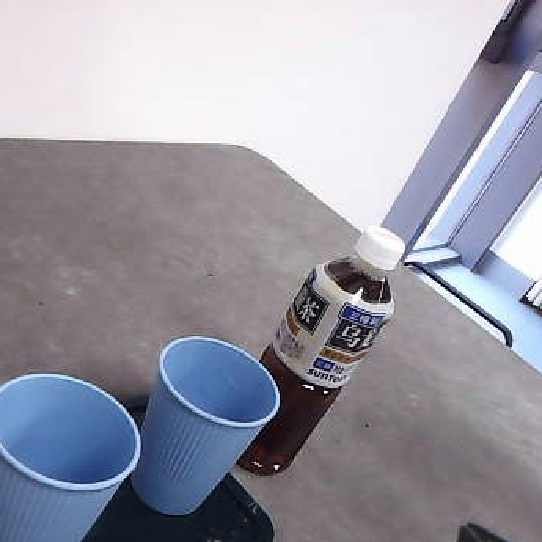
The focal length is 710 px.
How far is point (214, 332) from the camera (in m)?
0.717
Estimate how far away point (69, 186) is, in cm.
83.2
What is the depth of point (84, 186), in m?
0.844
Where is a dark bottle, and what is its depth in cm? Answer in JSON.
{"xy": [343, 305], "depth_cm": 47.0}
